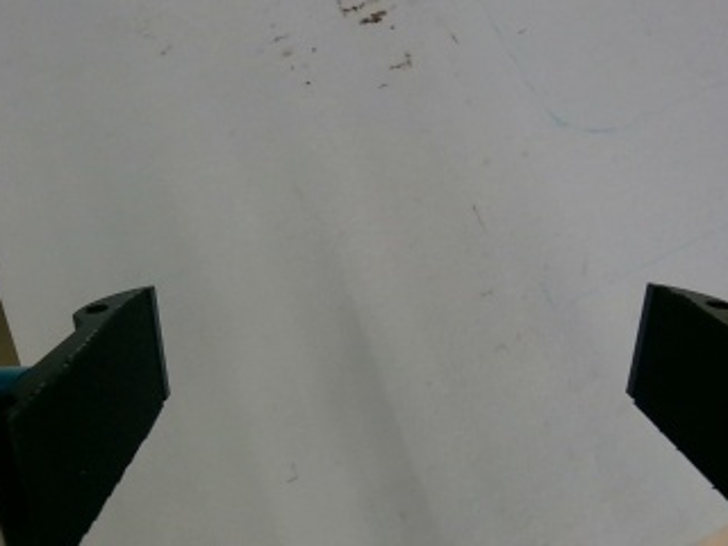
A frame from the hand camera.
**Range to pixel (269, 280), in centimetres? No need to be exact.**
25cm, roughly.

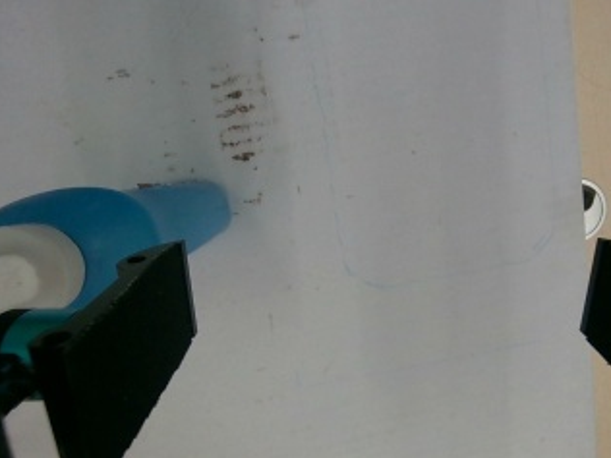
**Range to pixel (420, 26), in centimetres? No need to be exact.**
31cm, roughly.

